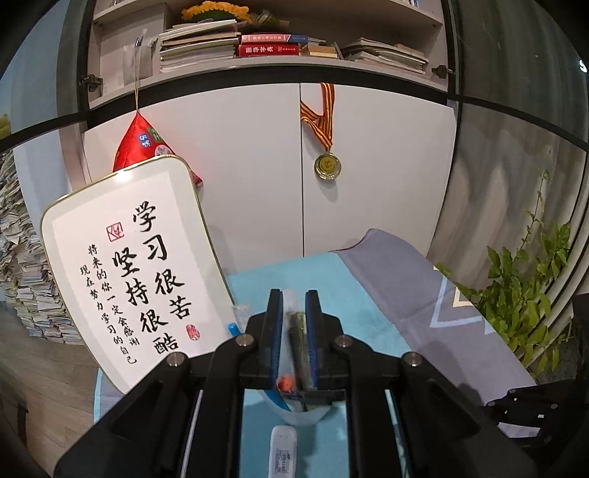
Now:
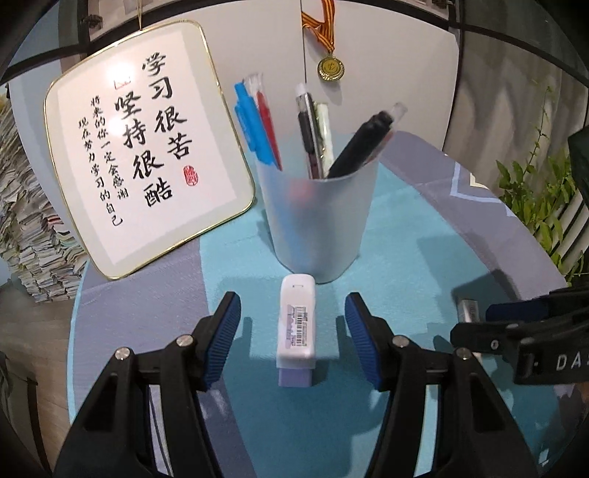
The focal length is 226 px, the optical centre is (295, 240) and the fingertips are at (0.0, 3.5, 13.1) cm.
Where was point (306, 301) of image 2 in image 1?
[289, 446]
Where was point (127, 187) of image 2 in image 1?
[137, 337]
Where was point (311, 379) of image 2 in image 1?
out of view
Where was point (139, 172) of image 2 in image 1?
[147, 327]
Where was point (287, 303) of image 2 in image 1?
[276, 446]
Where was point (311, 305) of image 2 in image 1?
[293, 449]
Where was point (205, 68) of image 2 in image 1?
[197, 227]
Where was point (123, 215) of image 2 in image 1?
[136, 357]
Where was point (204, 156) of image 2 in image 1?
[203, 316]
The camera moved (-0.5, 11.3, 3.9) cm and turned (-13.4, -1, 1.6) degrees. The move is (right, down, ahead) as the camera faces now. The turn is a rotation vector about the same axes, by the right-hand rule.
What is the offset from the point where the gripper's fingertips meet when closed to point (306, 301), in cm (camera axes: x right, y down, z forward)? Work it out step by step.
Same point in image 1: (289, 446)
Lens distortion: too large to triangulate
Estimated depth ≈ 14.5 cm
Right of the camera ≈ 0.7 cm
Down from the camera ≈ 4.1 cm
Offset = (right, down, depth) − fingertips = (0.7, 4.1, 14.5) − (0.0, 3.5, 13.1) = (0.7, 0.6, 1.4) cm
Between the fingers? maybe
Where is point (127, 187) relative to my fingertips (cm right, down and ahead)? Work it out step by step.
Same point in image 1: (137, 337)
Lens distortion: too large to triangulate
Estimated depth ≈ 16.5 cm
Right of the camera ≈ -15.9 cm
Down from the camera ≈ -5.0 cm
Offset = (right, down, depth) − fingertips = (-15.9, -5.0, 16.5) − (0.0, 3.5, 13.1) = (-15.9, -8.5, 3.4) cm
Between the fingers? no
